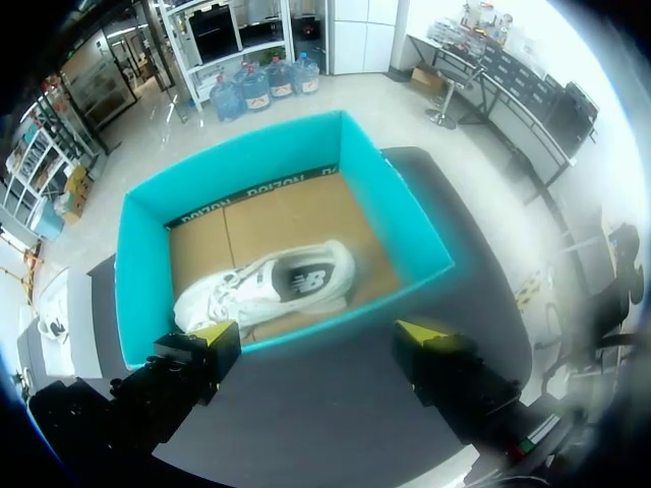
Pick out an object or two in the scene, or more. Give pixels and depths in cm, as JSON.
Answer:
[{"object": "teal cardboard shoebox", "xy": [397, 219], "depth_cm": 28.2}, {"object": "white sneaker", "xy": [270, 285], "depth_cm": 22.6}]

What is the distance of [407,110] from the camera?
1.767 m

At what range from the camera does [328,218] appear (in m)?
0.390

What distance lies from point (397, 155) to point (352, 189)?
17.8 cm

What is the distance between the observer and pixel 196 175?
0.305 m

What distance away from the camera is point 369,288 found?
33.8 centimetres

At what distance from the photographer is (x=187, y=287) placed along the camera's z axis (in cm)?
34.0

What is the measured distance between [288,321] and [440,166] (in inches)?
68.32

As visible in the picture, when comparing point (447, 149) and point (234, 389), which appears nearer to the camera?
point (234, 389)

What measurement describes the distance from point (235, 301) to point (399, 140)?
5.936 feet

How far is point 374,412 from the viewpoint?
26.2 centimetres

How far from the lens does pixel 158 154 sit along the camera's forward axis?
165.4cm

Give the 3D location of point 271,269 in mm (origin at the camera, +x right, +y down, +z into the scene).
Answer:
(-54, 26, 237)

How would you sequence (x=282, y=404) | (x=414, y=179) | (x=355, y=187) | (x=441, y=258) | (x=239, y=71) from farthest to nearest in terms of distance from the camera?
(x=239, y=71), (x=414, y=179), (x=355, y=187), (x=282, y=404), (x=441, y=258)

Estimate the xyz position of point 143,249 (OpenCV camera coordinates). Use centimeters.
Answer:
(-29.9, 0.5, 27.8)

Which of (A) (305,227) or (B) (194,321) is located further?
(A) (305,227)

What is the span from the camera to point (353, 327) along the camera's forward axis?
12.60 inches

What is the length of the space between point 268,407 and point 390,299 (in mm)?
271
